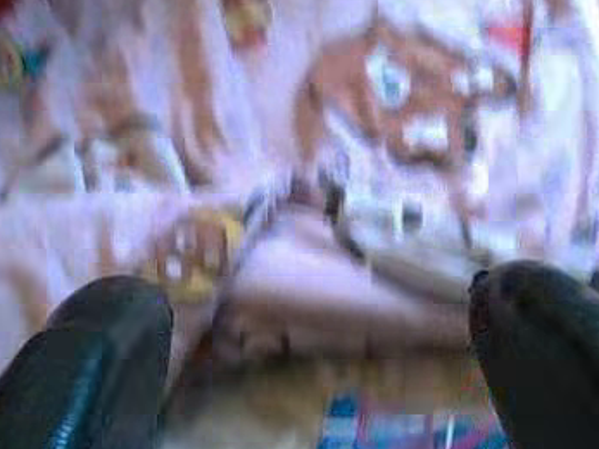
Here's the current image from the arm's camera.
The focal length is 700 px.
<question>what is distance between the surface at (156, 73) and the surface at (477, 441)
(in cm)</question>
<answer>The surface at (156, 73) and the surface at (477, 441) are 41.9 centimetres apart.</answer>
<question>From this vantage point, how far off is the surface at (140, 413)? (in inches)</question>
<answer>Relative to the camera, the surface at (140, 413) sits at a depth of 3.3 inches.</answer>
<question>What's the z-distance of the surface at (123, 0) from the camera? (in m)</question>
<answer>The distance between the lens and the surface at (123, 0) is 0.732 metres.</answer>
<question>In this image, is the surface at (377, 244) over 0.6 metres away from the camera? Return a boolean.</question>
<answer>false</answer>
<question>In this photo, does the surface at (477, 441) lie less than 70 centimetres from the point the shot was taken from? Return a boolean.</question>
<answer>true</answer>
